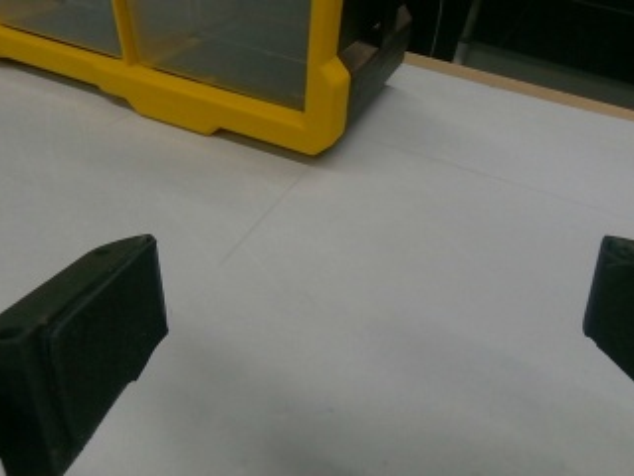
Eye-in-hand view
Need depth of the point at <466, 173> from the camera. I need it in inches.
Around 9.8 in
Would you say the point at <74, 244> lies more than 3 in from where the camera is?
Yes
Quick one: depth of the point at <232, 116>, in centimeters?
Around 23.7 cm
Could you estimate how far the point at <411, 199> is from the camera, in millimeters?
Around 226 mm
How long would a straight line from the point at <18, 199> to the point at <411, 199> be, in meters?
Around 0.187 m
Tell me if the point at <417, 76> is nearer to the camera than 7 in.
No
